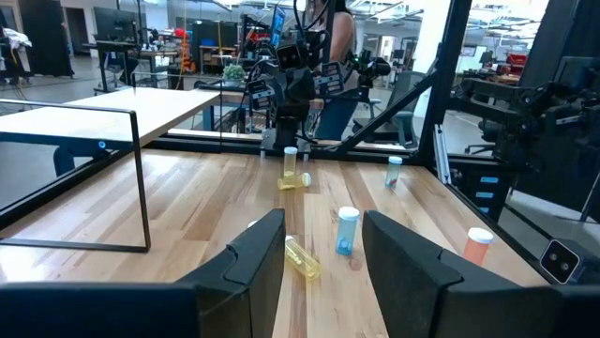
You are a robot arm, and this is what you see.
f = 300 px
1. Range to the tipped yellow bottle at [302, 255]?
The tipped yellow bottle at [302, 255] sits about 38.6 centimetres away.
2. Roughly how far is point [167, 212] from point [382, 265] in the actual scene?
44.7 centimetres
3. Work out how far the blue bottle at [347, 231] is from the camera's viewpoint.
39.3 centimetres from the camera.
